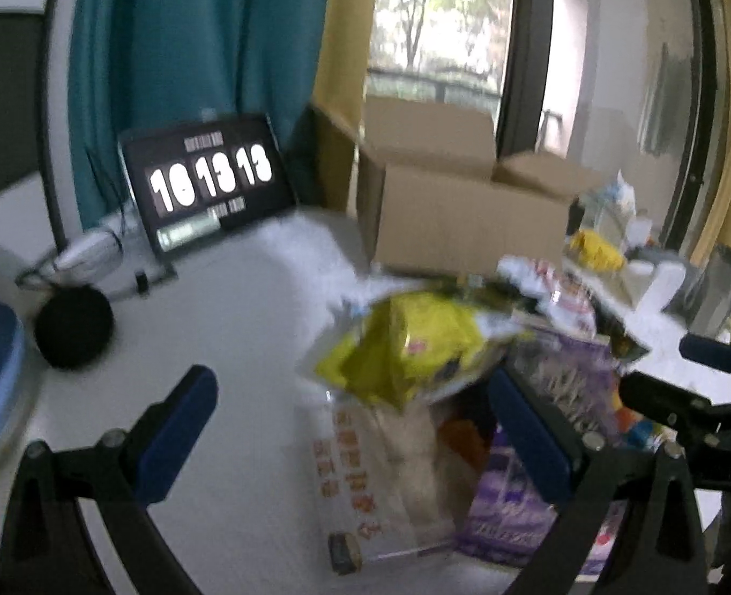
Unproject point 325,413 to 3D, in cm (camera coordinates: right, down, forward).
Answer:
(-2.4, 7.3, 19.6)

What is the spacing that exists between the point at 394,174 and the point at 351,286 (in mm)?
133

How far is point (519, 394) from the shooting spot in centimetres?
8.8

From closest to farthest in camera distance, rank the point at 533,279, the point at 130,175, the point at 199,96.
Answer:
the point at 533,279 → the point at 130,175 → the point at 199,96

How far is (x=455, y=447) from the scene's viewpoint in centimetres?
19.5

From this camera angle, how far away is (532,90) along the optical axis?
0.50 metres

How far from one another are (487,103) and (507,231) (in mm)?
1961

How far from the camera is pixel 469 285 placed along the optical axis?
0.24 metres

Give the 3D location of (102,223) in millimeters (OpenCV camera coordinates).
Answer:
(-429, -113, 401)

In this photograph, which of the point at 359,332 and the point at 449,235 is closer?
the point at 359,332

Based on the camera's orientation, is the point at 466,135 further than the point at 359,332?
Yes

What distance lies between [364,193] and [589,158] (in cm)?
225.6

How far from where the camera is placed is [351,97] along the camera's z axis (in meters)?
0.47

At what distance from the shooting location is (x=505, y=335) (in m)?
0.20

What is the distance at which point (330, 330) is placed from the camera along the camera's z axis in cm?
30.8

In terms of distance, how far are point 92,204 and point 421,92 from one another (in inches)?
73.34

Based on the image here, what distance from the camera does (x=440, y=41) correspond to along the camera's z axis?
144.3cm

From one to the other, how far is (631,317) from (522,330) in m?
0.35

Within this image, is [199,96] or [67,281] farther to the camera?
[199,96]

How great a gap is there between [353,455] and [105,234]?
470 mm

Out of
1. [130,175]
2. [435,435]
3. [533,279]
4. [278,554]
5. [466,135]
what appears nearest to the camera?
[278,554]

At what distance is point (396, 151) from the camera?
53.4 centimetres

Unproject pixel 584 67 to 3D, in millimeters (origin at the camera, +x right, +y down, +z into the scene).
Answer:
(1521, -1508, 1439)
